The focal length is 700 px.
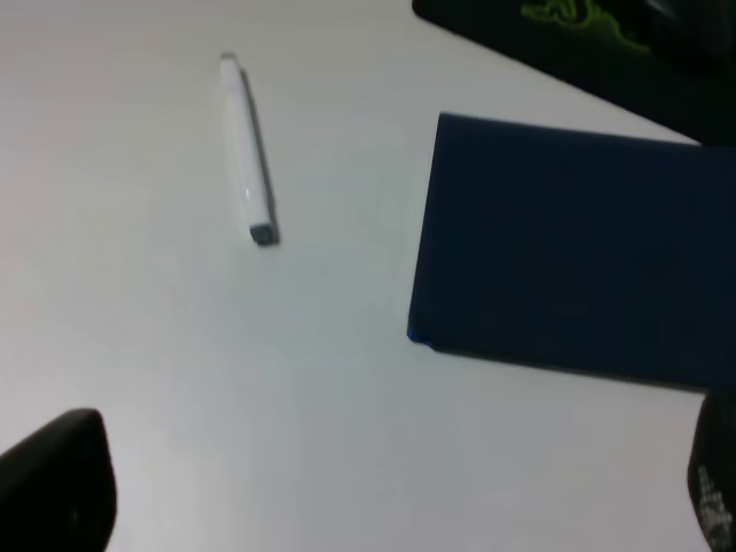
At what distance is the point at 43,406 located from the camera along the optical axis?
0.36 meters

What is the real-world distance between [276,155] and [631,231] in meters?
0.22

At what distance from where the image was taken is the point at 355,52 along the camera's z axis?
0.48 metres

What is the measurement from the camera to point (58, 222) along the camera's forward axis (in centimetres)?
41.4

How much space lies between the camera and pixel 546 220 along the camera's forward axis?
0.41 m

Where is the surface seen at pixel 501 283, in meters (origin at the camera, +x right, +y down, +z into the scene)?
(0.071, 0.002, 0.390)

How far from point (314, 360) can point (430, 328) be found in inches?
2.55

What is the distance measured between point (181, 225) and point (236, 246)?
0.120 feet

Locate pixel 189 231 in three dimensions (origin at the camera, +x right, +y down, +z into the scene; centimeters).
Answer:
(-10.9, -2.9, 41.1)

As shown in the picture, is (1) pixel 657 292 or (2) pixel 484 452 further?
(1) pixel 657 292

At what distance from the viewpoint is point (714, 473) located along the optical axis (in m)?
0.10

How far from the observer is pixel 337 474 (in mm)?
343

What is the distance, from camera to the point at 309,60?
1.569 feet

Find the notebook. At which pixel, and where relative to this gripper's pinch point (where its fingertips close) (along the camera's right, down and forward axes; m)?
(575, 254), offset (0.111, -0.045, 0.276)

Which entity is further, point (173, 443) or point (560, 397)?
point (560, 397)

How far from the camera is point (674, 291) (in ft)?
1.27

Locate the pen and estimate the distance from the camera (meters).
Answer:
(247, 151), 0.426 meters

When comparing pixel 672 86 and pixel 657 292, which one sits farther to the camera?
pixel 672 86

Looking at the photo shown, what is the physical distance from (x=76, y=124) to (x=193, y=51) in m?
0.09
